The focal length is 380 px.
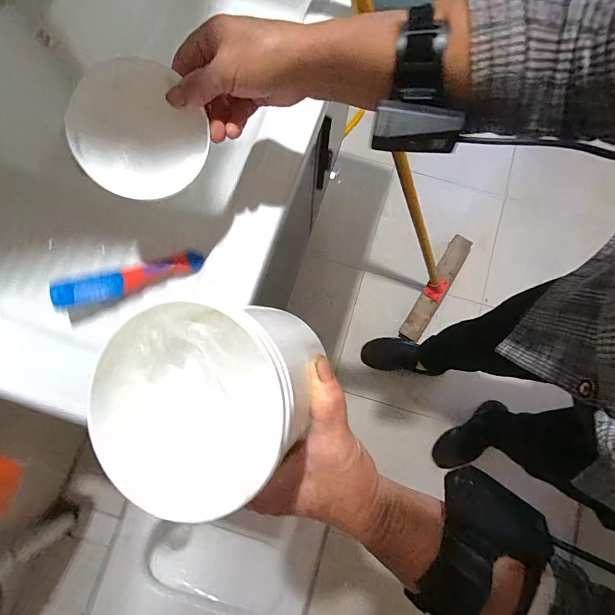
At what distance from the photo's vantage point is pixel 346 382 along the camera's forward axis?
3.701 feet

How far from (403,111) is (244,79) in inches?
5.12

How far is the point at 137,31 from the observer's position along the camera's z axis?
58.0cm

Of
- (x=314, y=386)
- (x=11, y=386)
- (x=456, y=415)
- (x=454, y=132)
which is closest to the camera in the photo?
(x=314, y=386)

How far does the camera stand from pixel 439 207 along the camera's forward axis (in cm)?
112.1

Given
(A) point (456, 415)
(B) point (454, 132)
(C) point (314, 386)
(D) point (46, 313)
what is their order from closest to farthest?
(C) point (314, 386) < (B) point (454, 132) < (D) point (46, 313) < (A) point (456, 415)

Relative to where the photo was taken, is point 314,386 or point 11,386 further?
point 11,386

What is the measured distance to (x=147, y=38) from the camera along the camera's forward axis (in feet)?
1.945

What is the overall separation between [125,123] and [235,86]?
0.105m

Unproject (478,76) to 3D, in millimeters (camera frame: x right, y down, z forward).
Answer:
(123, -165, 269)

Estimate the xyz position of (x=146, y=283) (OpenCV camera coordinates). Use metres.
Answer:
(-0.186, -0.028, 0.435)

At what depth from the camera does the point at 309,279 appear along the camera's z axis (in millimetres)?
1159

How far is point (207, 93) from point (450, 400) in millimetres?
1029

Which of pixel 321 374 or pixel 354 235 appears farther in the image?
pixel 354 235

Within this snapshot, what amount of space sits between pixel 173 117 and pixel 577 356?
44.9 cm

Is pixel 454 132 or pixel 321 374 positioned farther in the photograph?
pixel 454 132

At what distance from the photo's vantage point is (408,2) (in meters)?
0.982

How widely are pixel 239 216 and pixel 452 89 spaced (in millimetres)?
242

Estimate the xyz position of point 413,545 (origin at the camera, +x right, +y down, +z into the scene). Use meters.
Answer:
(0.070, 0.157, 0.248)

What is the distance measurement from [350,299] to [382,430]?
40.1 centimetres

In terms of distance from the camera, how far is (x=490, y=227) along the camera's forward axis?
1.113m

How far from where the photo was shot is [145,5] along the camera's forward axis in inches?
22.58

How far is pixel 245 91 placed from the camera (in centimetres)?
31.5
